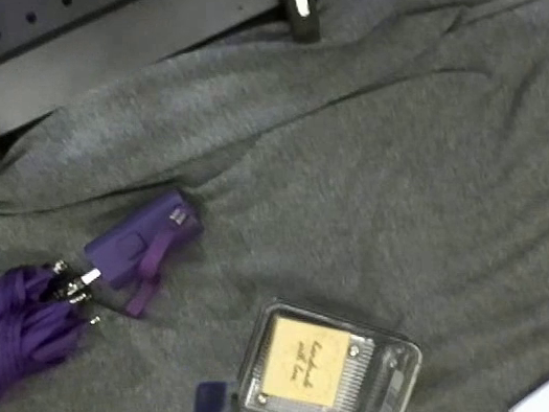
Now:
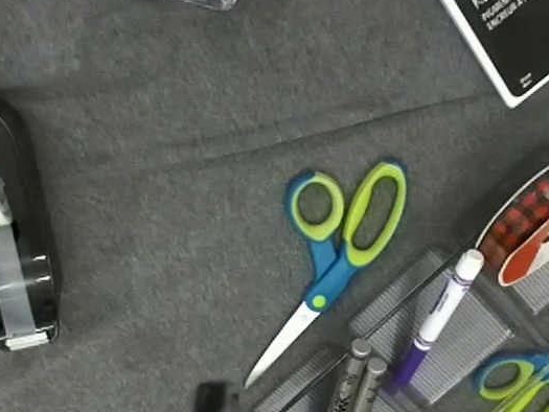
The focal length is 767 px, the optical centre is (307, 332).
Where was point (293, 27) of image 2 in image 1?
out of view
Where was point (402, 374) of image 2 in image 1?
out of view
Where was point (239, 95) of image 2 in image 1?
out of view
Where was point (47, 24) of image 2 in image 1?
out of view
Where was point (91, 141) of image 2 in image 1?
out of view
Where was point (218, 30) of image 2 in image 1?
out of view
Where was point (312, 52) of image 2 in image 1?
out of view
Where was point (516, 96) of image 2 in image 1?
out of view
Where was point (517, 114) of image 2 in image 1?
out of view
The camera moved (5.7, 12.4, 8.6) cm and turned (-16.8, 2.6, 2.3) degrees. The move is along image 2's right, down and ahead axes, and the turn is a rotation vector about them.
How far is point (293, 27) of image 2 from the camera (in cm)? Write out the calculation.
In image 1: out of view, so can't triangulate
Depth ≈ 50.0 cm
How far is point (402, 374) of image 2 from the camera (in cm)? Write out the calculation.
In image 1: out of view, so can't triangulate
Depth ≈ 60.9 cm
